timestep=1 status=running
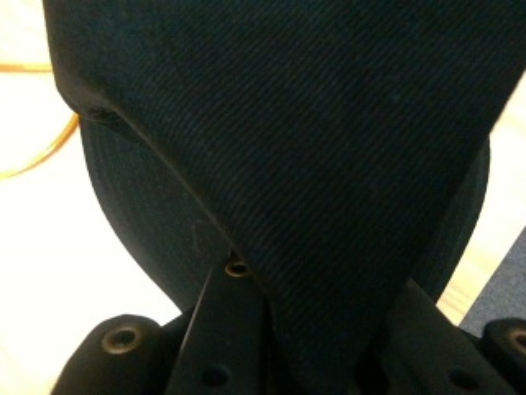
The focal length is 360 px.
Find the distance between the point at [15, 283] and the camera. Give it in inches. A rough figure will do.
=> 9
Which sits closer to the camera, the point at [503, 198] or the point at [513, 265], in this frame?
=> point at [503, 198]
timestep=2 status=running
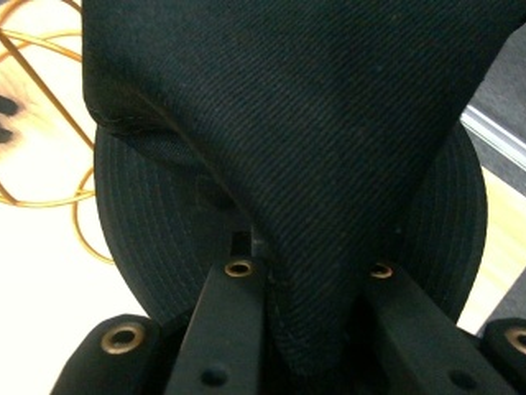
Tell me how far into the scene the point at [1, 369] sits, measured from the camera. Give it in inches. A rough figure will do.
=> 14
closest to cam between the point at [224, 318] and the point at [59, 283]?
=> point at [224, 318]
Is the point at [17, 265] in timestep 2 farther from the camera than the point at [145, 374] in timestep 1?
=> Yep.
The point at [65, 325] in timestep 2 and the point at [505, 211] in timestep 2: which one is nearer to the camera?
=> point at [65, 325] in timestep 2
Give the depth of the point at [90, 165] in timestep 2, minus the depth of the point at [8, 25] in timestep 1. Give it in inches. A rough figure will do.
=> 8
